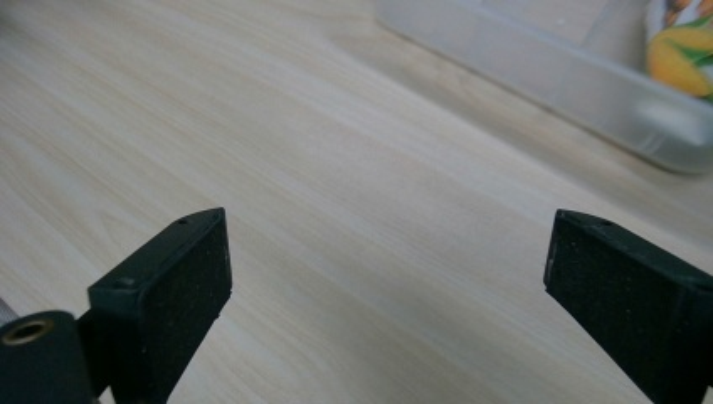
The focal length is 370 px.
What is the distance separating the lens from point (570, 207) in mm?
185

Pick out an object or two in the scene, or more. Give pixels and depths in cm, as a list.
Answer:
- pouch (676,58): 16.1 cm

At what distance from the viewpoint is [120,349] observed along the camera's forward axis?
6.0 centimetres

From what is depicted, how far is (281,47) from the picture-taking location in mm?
250

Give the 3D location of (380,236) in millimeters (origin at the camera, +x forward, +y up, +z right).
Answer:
(191, -18, 13)

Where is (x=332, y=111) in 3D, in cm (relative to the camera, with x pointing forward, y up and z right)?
(22.4, 5.5, -1.4)

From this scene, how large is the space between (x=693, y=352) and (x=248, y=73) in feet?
0.823

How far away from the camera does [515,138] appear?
0.203 m

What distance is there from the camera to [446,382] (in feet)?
0.530

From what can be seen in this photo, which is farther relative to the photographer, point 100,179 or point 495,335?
point 100,179

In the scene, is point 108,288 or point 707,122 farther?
point 707,122

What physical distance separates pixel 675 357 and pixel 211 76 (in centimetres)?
26.5

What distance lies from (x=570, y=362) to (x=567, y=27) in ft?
0.645

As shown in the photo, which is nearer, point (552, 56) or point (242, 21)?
point (552, 56)

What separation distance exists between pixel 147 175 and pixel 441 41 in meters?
0.198

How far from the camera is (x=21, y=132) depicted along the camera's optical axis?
0.821ft

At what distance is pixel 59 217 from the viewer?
217mm

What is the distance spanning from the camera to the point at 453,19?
207 mm
